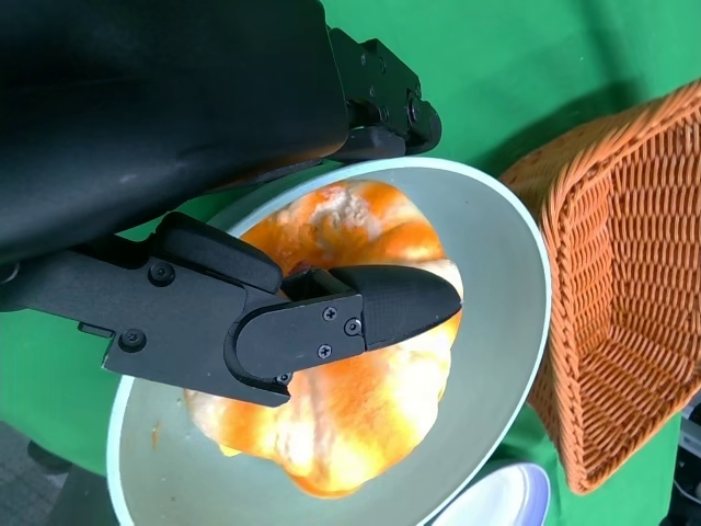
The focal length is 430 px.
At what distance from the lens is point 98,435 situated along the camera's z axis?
220 mm

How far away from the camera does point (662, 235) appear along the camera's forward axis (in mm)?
332

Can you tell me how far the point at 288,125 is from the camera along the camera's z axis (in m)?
0.086

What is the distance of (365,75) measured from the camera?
0.135 metres

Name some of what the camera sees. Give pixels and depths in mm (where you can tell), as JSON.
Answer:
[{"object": "bread", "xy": [362, 406]}, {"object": "bowl", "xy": [504, 285], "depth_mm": 241}]

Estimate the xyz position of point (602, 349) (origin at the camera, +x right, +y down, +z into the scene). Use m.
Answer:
(0.228, 0.079, 0.396)

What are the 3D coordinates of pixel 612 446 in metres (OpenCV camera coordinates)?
(0.210, 0.151, 0.350)

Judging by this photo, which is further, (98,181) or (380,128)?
(380,128)

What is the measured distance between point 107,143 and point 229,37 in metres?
0.030

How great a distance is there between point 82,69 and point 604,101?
1.092 ft

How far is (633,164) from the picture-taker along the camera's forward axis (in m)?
0.317

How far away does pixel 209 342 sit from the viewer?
0.340 ft

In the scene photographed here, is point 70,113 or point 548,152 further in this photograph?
point 548,152

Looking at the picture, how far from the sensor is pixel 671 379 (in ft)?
1.221

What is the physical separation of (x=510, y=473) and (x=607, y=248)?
226 millimetres

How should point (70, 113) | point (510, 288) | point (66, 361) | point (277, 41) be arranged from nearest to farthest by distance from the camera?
point (70, 113)
point (277, 41)
point (66, 361)
point (510, 288)

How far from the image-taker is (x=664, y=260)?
34.1 cm

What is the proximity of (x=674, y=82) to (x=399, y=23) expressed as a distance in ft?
0.827
